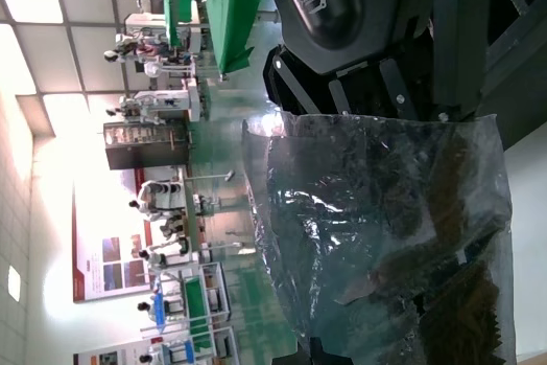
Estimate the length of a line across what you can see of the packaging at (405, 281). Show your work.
Physical size ≈ 10.5 cm
Edge pixels: (274, 287), (512, 277)
Size in pixels = sqrt((512 - 274)^2 + (287 - 277)^2) = 238 px
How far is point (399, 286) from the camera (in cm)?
16.4
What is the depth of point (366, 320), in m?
0.162
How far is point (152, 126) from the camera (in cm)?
712.8
